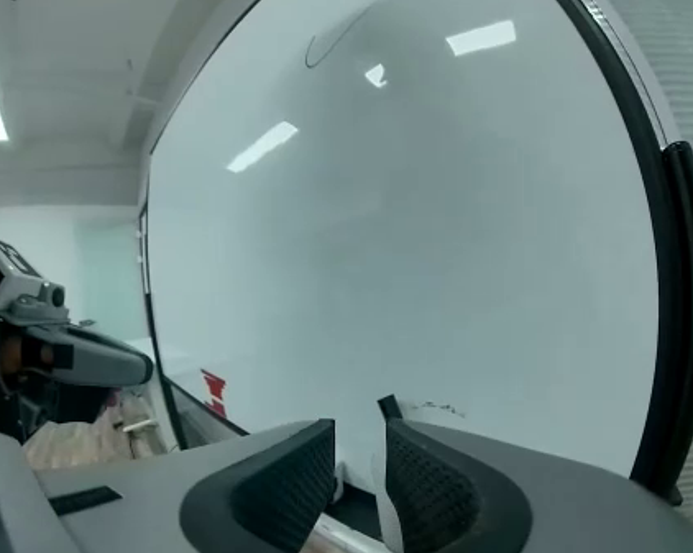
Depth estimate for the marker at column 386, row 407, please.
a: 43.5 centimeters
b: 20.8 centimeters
b
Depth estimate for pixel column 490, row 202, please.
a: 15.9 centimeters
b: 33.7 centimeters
a
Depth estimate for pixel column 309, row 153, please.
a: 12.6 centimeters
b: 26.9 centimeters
b
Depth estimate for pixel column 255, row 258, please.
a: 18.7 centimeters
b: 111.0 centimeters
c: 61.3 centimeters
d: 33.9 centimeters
d
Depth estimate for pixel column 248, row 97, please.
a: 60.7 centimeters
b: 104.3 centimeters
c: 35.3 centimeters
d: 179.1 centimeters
c
